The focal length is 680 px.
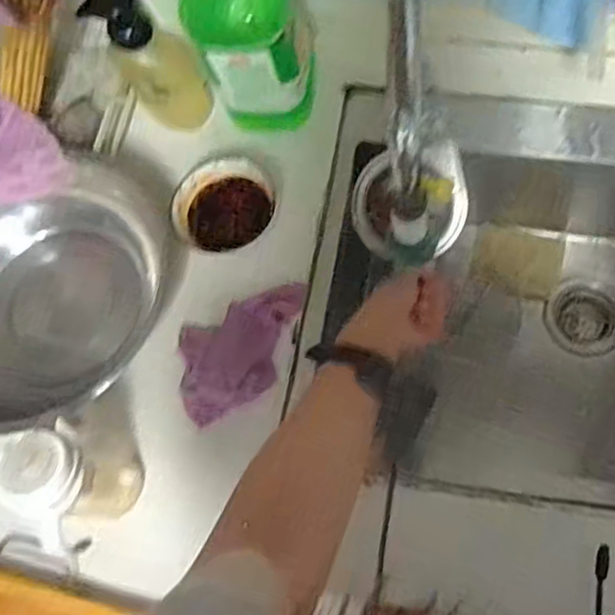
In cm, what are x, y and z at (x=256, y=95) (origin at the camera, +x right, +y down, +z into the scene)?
(-5.5, -23.1, 73.0)

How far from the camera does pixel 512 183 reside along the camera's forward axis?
34.52 inches

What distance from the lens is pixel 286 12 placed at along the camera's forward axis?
0.670m

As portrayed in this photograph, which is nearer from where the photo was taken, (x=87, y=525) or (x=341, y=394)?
(x=341, y=394)

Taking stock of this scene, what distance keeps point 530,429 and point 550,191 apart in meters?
0.325

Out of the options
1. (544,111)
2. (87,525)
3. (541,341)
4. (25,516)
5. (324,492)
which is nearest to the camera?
(324,492)

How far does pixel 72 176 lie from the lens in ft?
2.485

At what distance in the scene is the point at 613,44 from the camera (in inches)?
29.99

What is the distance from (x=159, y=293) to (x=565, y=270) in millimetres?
551

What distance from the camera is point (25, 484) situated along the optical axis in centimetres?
57.2

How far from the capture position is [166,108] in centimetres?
77.6

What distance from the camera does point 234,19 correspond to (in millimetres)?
648

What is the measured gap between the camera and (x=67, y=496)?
0.588 m

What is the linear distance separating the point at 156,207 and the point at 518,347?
51.2 centimetres

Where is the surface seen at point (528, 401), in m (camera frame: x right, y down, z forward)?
(0.305, 0.128, 0.929)

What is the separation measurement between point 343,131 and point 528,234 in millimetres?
299

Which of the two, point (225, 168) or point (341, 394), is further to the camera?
point (225, 168)

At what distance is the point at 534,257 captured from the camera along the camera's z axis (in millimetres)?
908

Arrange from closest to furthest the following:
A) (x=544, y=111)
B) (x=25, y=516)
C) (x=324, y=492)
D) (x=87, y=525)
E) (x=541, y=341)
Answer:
(x=324, y=492) < (x=25, y=516) < (x=87, y=525) < (x=544, y=111) < (x=541, y=341)

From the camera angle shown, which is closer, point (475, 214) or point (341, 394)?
point (341, 394)

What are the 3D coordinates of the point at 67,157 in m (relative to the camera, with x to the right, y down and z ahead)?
(-0.258, -0.166, 0.764)

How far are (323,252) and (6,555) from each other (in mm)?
434

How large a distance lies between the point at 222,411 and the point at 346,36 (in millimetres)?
455
